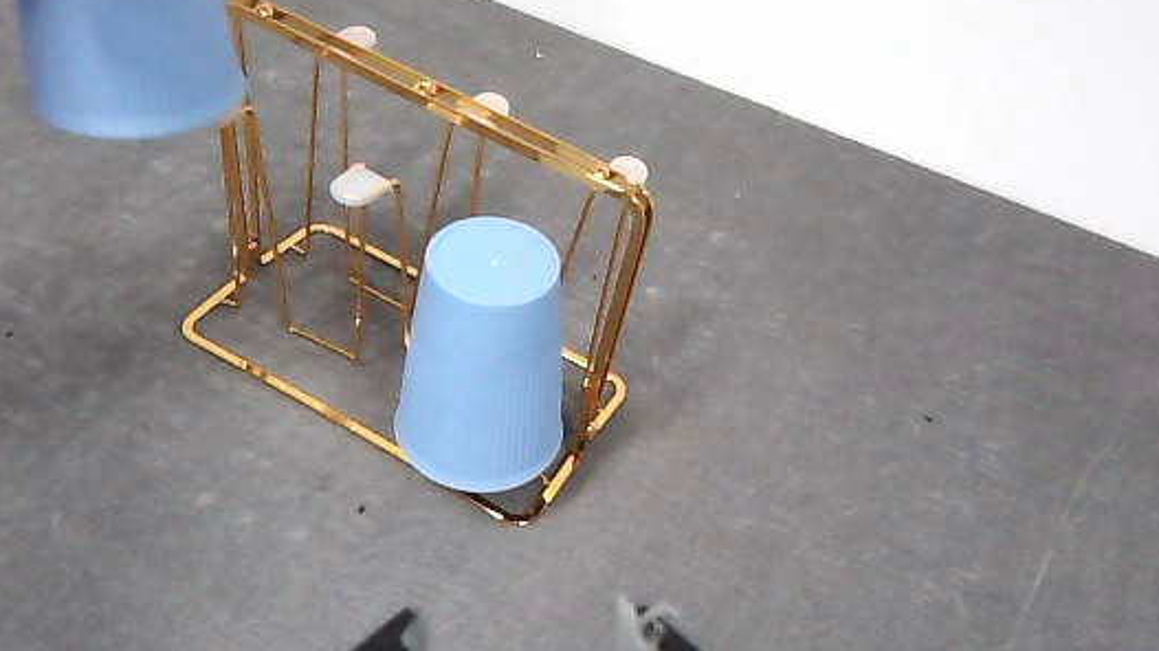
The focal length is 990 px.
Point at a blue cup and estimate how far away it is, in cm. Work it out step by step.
Location: (482, 383)
Endpoints: (478, 216), (478, 491)
Apparent span = 491 - 216 = 275 px
Actual span: about 12.4 cm
Depth = focal length * actual span / apparent span = 990 * 12.4 / 275 = 44.6 cm
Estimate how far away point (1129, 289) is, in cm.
71.7
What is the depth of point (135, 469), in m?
0.483
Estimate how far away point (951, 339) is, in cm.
64.8
